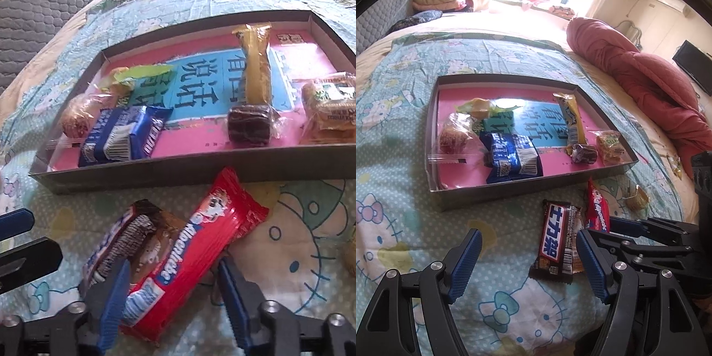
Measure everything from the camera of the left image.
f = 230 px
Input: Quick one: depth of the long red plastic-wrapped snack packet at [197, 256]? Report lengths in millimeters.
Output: 110 millimeters
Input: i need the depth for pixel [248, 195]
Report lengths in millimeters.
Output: 139 millimeters
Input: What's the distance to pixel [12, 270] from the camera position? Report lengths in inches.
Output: 3.1 inches
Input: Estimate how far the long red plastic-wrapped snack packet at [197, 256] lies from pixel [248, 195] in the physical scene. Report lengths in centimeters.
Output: 5.4 centimeters
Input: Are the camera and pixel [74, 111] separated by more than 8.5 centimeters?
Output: Yes
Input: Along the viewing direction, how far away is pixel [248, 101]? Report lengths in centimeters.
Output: 15.7 centimeters
